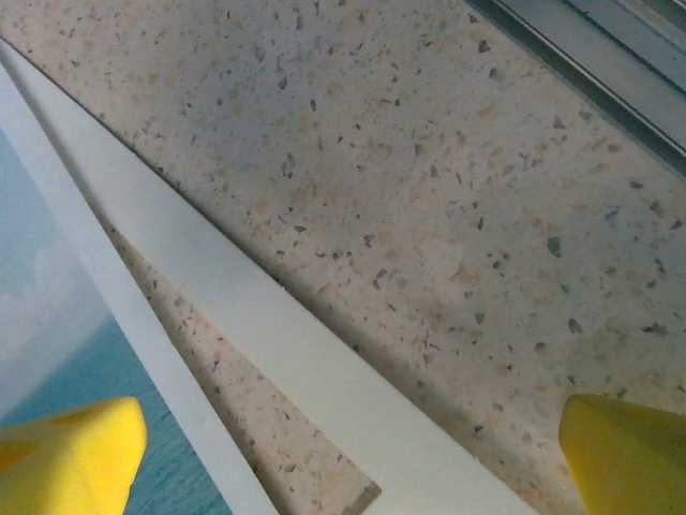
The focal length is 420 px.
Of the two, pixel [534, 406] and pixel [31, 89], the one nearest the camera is pixel [534, 406].
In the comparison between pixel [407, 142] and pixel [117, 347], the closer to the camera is pixel [407, 142].
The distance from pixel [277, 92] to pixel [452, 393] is 0.093 metres.
